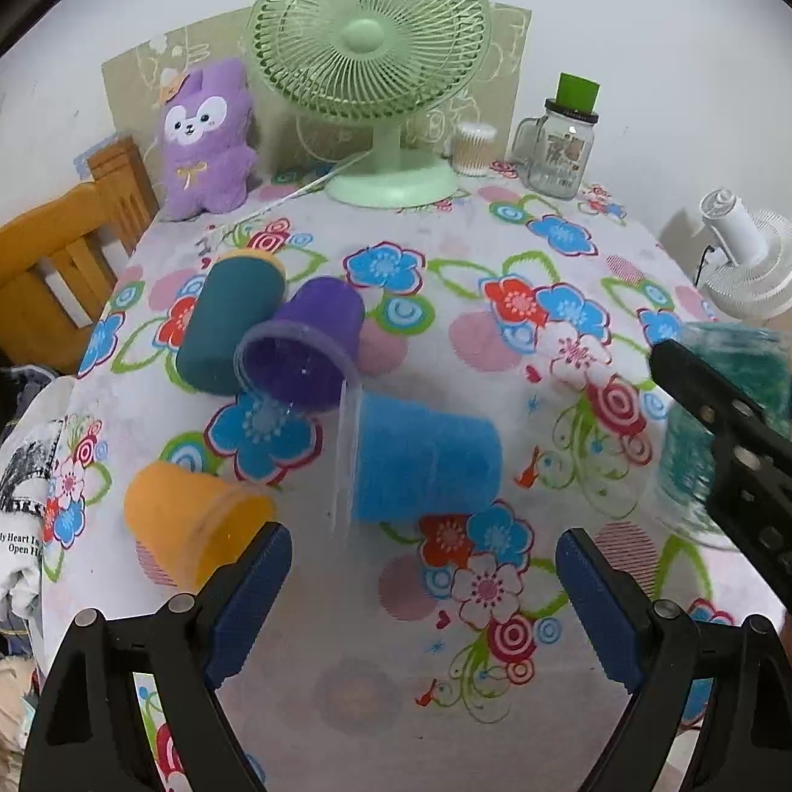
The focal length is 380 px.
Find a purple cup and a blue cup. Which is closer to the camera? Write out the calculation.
Purple cup: pixel (300, 356), depth ≈ 22.0 cm
Blue cup: pixel (422, 460), depth ≈ 17.1 cm
Comparison: 17.1 < 22.0
Closer to the camera: blue cup
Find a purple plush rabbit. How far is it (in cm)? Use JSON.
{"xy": [209, 158], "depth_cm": 31.7}
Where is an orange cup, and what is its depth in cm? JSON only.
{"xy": [195, 521], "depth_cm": 13.7}
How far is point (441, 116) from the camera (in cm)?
42.1
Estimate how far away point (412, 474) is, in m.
0.17
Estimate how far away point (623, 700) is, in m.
0.16
